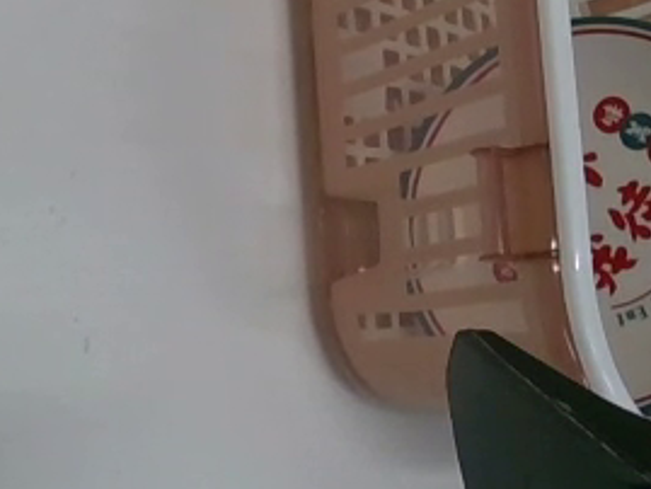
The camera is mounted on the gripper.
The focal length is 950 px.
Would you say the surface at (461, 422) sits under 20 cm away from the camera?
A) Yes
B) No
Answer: A)
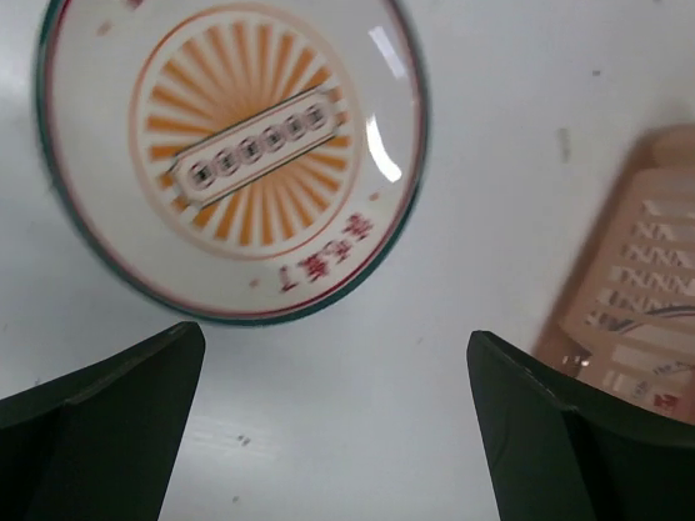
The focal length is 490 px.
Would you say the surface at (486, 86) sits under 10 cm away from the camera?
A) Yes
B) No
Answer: B)
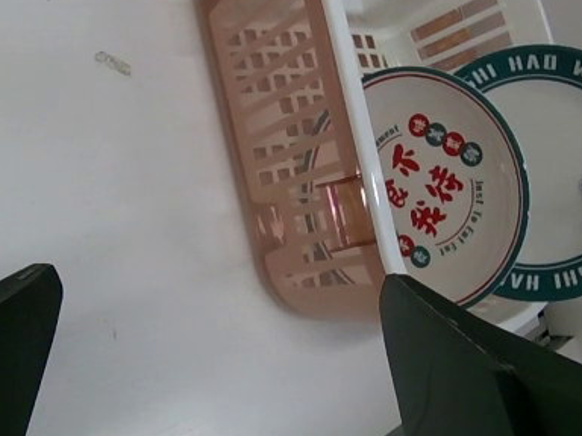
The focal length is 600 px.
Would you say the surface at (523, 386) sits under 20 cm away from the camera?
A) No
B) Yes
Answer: B)
